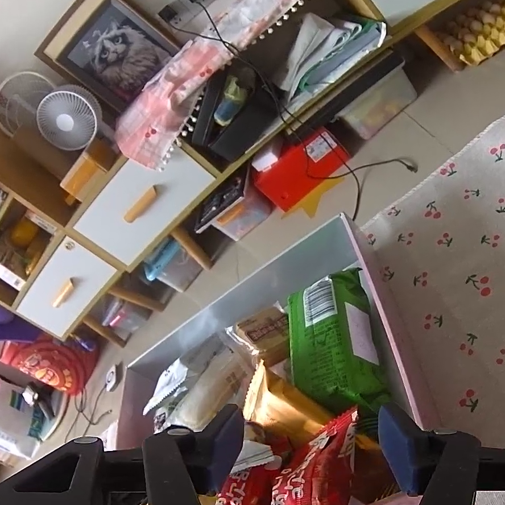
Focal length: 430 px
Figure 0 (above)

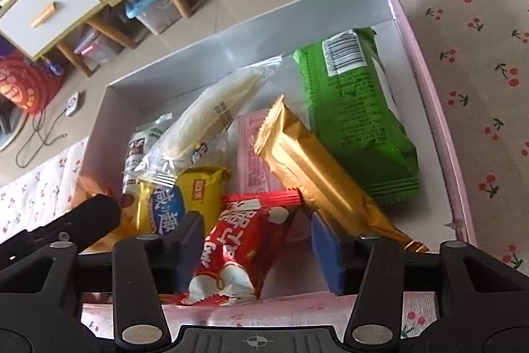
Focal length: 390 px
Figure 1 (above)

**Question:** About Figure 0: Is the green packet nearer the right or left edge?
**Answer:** right

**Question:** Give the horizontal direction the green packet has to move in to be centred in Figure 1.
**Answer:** left

